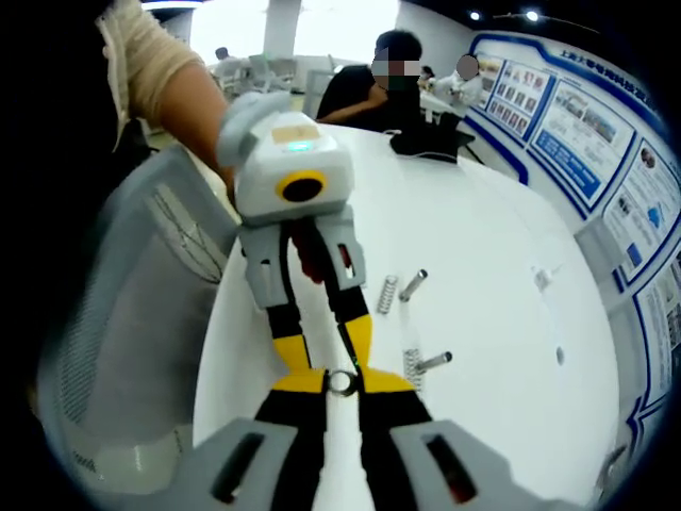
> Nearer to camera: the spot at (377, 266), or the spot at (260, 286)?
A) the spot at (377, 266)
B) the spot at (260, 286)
B)
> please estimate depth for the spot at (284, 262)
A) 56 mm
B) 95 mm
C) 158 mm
C)
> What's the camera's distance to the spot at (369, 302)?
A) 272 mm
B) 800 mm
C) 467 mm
A)
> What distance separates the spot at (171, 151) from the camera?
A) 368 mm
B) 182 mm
B)
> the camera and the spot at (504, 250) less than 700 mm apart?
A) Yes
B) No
A)
